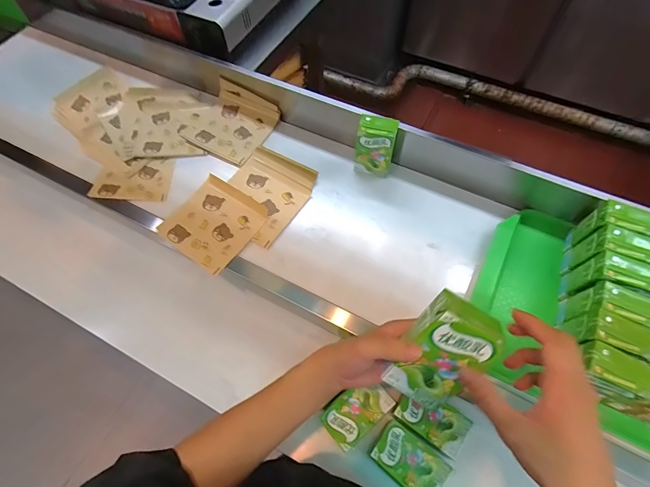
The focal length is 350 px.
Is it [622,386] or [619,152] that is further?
[619,152]

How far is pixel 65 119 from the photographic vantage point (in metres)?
0.75

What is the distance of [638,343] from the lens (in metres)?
0.41

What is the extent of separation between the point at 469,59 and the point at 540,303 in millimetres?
1725

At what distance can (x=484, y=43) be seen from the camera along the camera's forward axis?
1779 millimetres

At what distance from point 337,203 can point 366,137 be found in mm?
126

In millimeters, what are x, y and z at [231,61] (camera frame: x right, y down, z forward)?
(-204, -395, 761)

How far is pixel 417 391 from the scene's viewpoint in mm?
348

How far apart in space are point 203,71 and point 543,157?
1.67 metres

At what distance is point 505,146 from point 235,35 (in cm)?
154.7

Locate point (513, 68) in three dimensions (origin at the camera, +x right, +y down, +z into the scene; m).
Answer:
(0.942, -0.872, 1.750)

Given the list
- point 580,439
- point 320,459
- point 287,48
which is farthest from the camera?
point 287,48

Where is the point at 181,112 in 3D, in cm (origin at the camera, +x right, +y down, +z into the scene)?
(-31.6, -28.9, 77.1)

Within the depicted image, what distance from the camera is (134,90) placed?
772mm

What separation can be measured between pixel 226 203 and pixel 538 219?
557mm

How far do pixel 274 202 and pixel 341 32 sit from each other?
1.25m

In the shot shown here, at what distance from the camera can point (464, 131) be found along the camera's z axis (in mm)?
1874

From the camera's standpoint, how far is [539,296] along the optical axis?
561mm

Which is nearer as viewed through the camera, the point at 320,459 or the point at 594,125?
the point at 320,459

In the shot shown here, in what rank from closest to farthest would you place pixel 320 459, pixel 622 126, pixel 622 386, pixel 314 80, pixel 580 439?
1. pixel 580 439
2. pixel 622 386
3. pixel 320 459
4. pixel 314 80
5. pixel 622 126

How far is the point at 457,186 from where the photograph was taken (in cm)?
67.0

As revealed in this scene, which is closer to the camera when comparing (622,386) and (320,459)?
(622,386)

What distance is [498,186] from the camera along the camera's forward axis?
64.5 centimetres
